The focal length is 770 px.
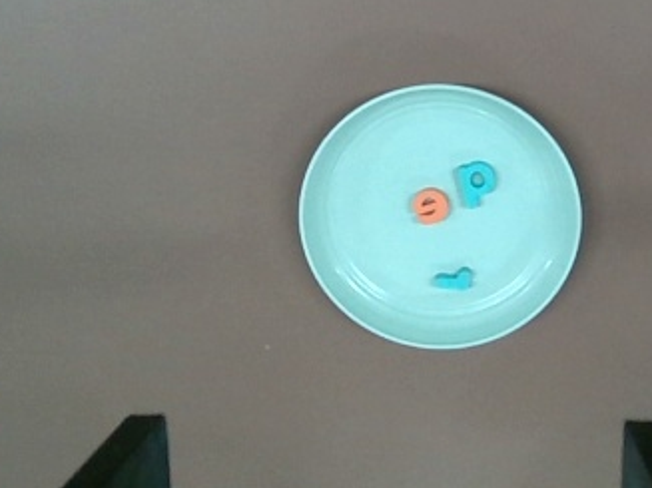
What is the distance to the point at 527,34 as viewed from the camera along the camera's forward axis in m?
0.502

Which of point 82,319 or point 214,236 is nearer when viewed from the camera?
point 214,236

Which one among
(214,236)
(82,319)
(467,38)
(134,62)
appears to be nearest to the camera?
(467,38)

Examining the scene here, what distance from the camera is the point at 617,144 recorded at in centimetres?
51.8

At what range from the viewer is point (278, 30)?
0.535 m

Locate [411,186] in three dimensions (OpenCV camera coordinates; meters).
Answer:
(0.062, -0.042, 0.554)

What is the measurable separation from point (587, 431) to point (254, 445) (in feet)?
0.887

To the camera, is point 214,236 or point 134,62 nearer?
point 134,62

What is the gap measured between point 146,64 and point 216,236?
0.444 ft

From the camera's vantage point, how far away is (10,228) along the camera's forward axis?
63.3cm

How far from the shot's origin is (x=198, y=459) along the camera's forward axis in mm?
684

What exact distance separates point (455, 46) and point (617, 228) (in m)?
0.177

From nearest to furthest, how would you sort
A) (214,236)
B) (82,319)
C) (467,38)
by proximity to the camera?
(467,38) < (214,236) < (82,319)

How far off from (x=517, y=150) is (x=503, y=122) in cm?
2.3

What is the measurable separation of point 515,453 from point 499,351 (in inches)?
3.66

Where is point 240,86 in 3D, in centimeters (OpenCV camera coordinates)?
(-6.0, -11.2, 55.6)

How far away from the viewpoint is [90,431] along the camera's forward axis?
2.272 feet

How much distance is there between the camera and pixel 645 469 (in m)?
0.127

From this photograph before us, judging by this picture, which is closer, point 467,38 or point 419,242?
point 467,38

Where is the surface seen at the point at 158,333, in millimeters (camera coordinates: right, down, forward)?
(-128, 68, 645)

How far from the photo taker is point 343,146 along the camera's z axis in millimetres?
544

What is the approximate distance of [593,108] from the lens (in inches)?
20.15

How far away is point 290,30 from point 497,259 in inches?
8.73
